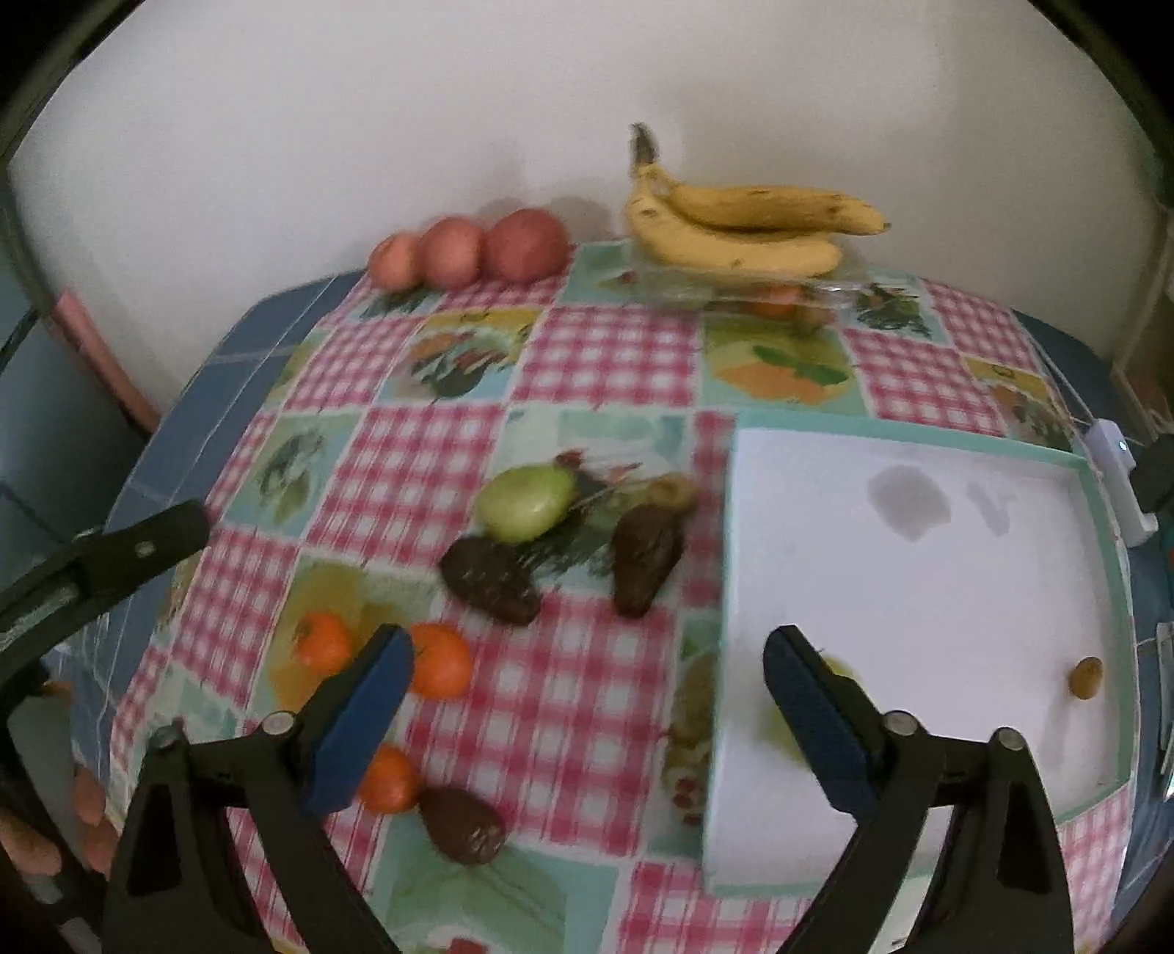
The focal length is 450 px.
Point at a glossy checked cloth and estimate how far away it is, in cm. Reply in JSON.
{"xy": [340, 432], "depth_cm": 31.9}
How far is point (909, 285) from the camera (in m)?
0.327
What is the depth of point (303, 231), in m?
0.456
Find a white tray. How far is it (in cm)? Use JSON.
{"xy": [955, 564], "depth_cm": 18.7}
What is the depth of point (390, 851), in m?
0.159
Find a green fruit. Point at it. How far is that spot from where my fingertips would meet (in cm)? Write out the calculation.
Where the fingertips would meet: pixel (588, 628), depth ~ 12.9 cm
Green fruit: pixel (519, 505), depth ~ 22.1 cm
Ahead = object depth - fingertip depth = 22.1 - 12.9 = 9.2 cm
Right of the fingertips ~ -3.3 cm
Down from the fingertips ~ -3.6 cm
Distance = sqrt(ahead**2 + right**2 + down**2) = sqrt(9.2**2 + (-3.3)**2 + (-3.6)**2) = 10.4 cm
